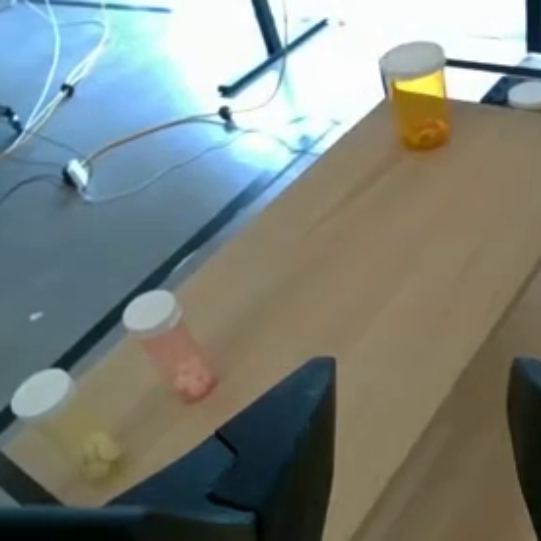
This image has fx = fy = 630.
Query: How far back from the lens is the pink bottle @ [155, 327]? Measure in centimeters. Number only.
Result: 30.5
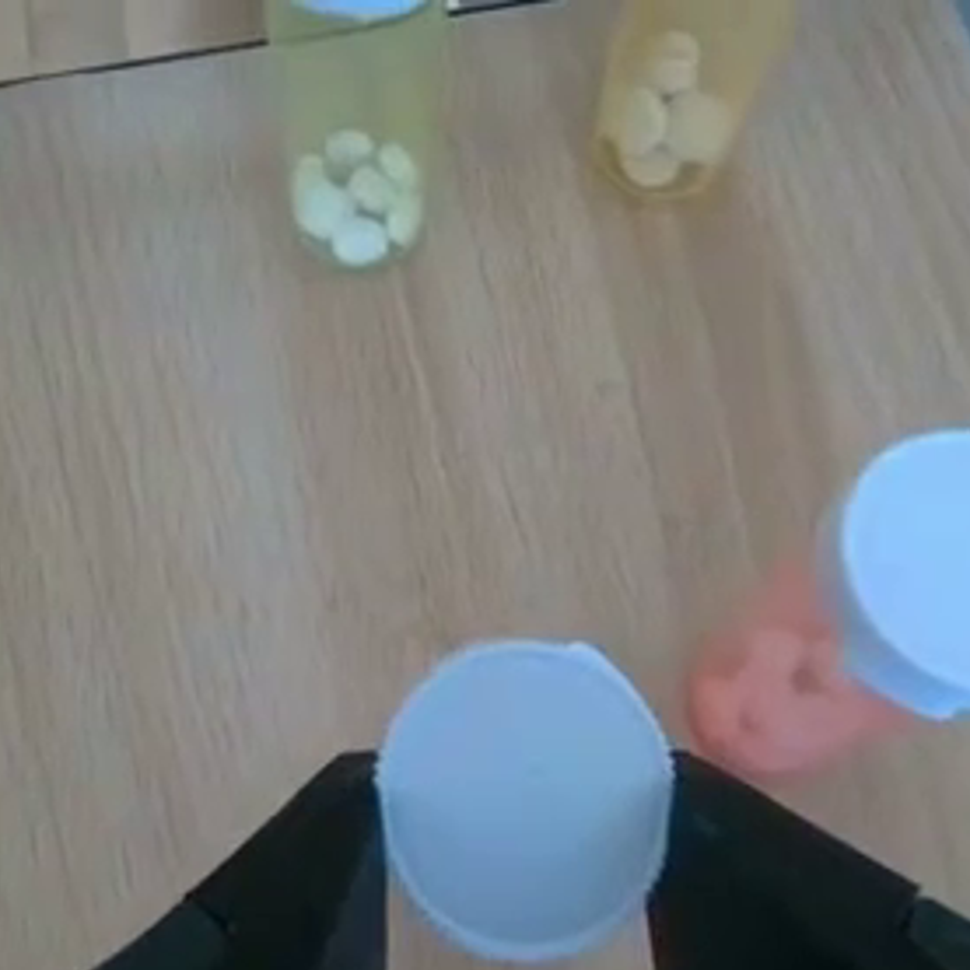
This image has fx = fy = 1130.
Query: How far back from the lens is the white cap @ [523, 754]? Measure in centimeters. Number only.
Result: 9.6
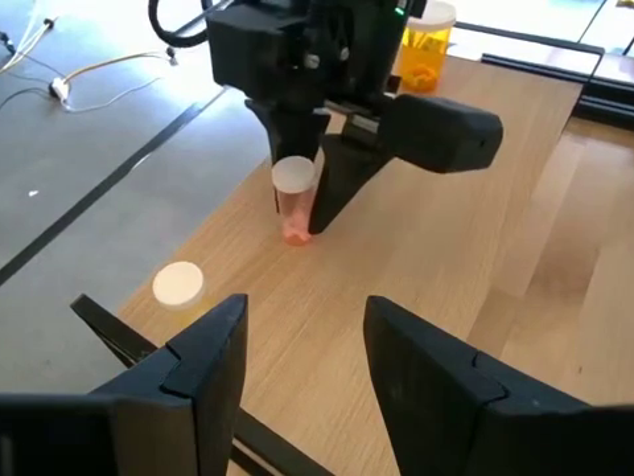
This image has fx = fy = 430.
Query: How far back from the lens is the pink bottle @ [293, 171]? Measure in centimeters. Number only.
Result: 28.3
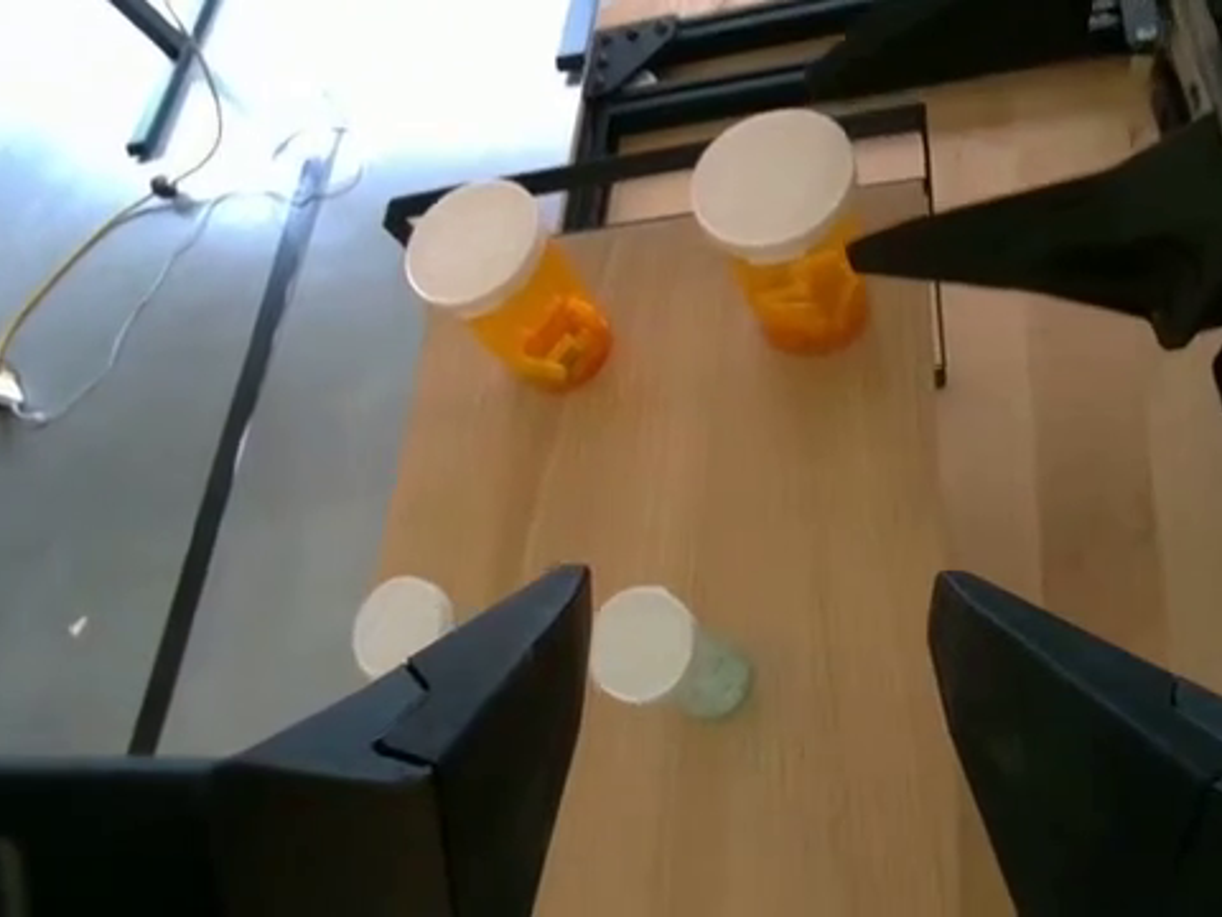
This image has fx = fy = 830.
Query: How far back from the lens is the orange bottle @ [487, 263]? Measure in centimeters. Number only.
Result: 26.7
